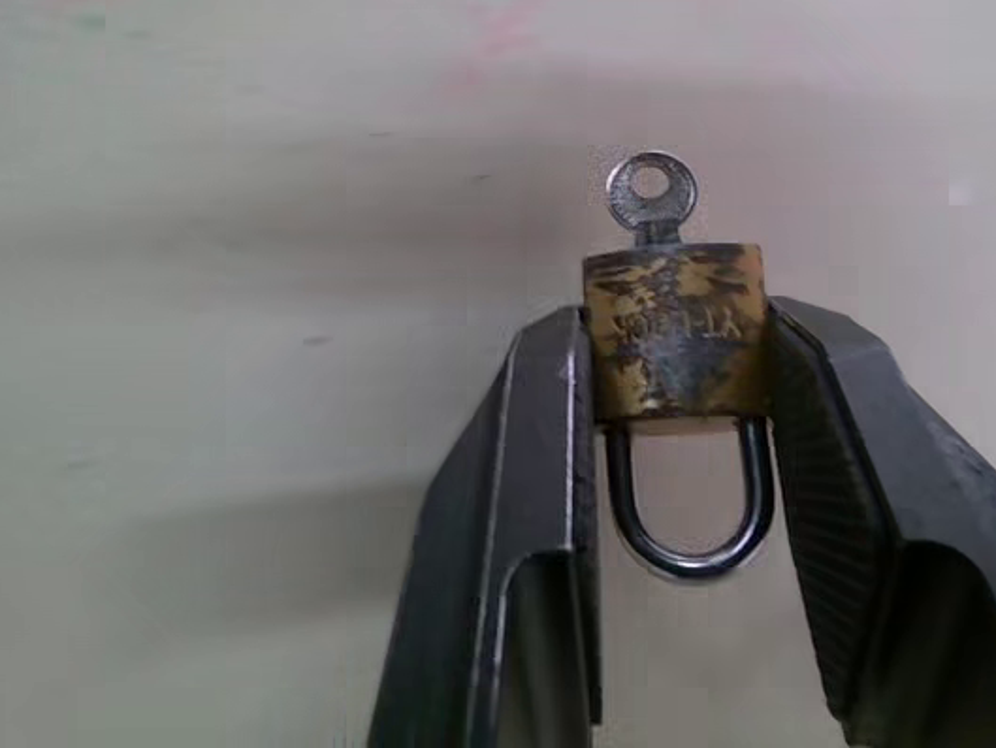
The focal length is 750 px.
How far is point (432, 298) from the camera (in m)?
0.113
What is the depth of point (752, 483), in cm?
8.9
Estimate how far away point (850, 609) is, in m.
0.065
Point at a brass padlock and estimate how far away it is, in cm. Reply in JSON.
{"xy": [676, 309], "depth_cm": 9.1}
